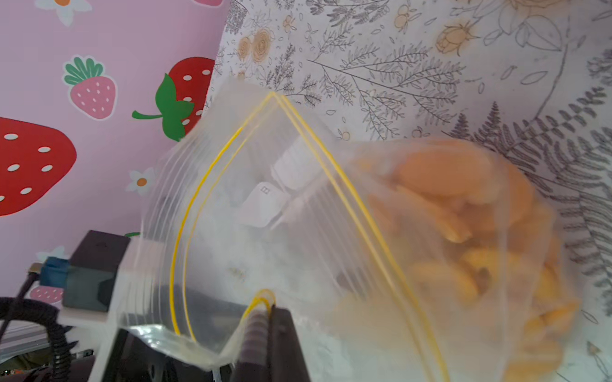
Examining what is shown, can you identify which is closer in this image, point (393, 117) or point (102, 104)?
point (393, 117)

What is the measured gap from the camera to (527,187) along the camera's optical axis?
7.52 inches

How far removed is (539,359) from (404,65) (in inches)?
7.44

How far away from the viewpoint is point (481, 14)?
207mm

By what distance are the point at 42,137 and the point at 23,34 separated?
0.144 m

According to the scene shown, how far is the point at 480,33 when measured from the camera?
20.8 cm

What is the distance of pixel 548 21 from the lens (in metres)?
0.184

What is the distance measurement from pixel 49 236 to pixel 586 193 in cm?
70.8

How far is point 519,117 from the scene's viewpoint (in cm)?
19.7

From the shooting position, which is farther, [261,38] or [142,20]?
[142,20]

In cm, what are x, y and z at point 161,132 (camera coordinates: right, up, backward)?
(-27.4, 10.4, -54.5)

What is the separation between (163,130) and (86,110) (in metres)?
0.131

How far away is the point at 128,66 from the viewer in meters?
0.449

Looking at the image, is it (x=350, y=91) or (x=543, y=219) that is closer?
(x=543, y=219)

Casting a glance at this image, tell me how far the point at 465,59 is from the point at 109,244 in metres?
0.247

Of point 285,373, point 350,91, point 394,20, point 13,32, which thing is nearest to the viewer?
point 285,373

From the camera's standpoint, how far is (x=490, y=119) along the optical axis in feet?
0.681

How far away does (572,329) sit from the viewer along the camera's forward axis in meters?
0.189

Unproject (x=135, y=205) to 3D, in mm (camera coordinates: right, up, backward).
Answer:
(-349, -27, -598)

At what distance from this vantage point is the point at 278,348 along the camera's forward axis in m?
0.080

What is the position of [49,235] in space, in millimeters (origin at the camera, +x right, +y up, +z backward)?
(-469, -76, -522)

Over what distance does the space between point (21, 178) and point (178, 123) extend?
26.2cm

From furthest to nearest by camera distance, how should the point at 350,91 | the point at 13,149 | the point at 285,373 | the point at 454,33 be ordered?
the point at 13,149 → the point at 350,91 → the point at 454,33 → the point at 285,373
